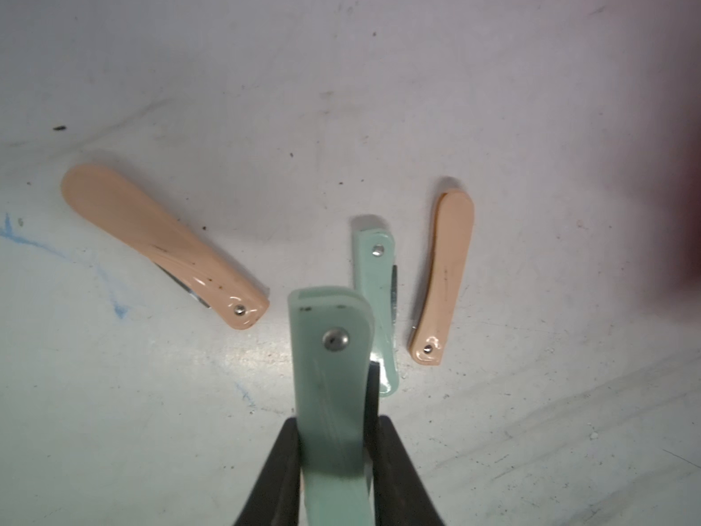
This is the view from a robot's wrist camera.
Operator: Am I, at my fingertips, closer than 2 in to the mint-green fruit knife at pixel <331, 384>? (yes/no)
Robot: Yes.
